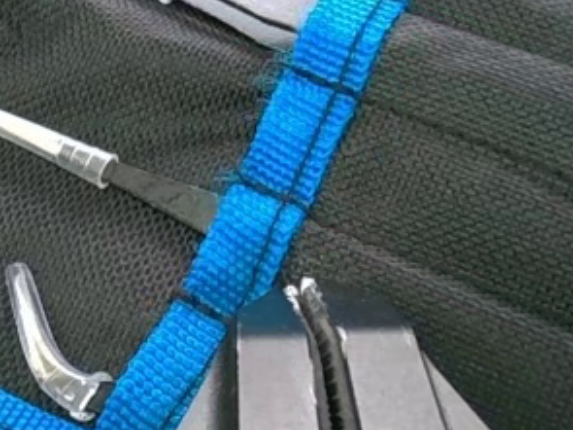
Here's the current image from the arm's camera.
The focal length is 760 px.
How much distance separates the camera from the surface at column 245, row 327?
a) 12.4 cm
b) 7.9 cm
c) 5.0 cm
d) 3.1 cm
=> b)
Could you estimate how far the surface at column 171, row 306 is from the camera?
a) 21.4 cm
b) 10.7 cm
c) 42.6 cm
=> b)
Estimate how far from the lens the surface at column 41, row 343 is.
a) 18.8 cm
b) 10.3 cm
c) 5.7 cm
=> b)
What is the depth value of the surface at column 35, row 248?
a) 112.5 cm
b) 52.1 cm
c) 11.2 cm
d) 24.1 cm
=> c)
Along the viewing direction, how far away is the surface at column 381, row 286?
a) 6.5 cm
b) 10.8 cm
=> b)
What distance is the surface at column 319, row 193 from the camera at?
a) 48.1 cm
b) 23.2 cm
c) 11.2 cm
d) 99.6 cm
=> c)
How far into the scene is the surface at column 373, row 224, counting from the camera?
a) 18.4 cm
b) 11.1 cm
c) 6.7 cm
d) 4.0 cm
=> b)
